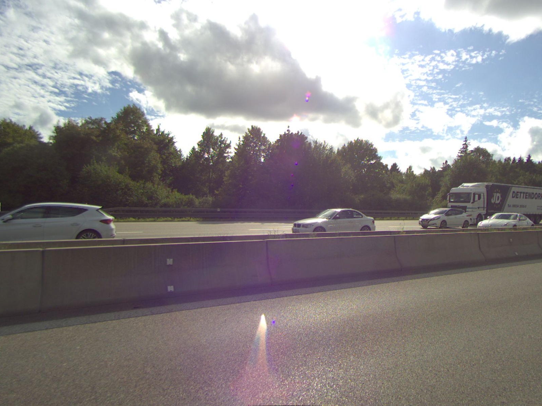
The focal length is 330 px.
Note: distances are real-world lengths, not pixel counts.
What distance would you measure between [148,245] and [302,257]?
9.66ft

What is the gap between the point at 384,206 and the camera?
46197 millimetres

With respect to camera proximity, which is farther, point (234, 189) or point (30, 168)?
point (234, 189)

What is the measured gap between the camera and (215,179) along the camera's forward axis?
185ft

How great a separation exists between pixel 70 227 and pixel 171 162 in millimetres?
39807

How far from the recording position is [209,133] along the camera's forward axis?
54.4 metres

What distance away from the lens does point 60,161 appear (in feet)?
101

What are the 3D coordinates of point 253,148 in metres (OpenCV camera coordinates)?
(-2.00, -6.11, 39.23)

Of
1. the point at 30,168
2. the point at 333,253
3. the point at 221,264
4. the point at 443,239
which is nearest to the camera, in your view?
the point at 221,264

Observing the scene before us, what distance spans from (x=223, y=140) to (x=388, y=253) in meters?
50.6

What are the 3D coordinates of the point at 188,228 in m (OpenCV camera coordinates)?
(-4.62, 1.36, 19.02)

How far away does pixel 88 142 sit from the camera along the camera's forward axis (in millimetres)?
33241

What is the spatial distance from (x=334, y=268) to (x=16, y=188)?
101 ft

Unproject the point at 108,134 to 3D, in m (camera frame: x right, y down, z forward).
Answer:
(-16.89, -6.85, 35.78)

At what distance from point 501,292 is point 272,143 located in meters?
36.1

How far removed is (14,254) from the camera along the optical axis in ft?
15.4

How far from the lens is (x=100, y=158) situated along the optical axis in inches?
1456

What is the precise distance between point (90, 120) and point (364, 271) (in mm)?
36917

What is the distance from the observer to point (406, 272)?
7.25 metres

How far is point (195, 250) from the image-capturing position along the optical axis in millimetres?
5817

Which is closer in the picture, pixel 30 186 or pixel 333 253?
pixel 333 253

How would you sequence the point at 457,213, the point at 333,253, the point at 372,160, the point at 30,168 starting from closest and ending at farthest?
1. the point at 333,253
2. the point at 457,213
3. the point at 30,168
4. the point at 372,160
